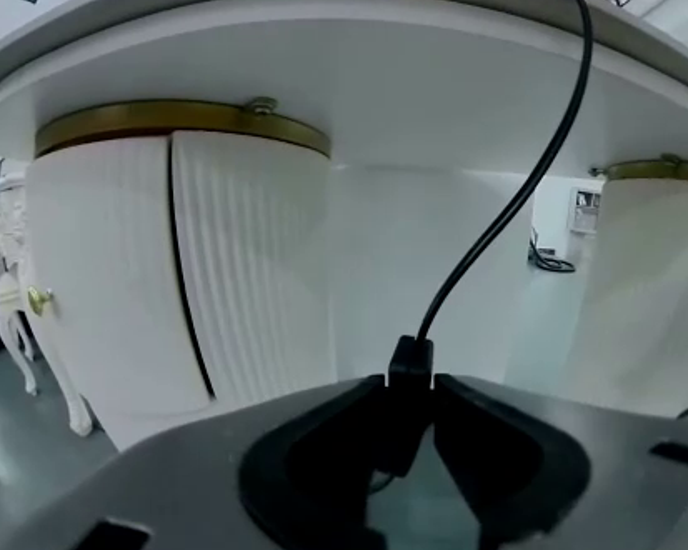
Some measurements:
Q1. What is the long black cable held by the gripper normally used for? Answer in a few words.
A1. Carrying electricity or signals

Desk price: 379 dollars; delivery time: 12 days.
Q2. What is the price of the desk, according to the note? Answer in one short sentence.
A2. The desk costs 379 dollars.

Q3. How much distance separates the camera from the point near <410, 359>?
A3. Roughly 98mm.

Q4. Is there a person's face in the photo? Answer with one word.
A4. No

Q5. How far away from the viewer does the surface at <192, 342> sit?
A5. Roughly 203mm.

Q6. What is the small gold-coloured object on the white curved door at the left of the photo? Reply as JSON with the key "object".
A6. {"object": "knob"}

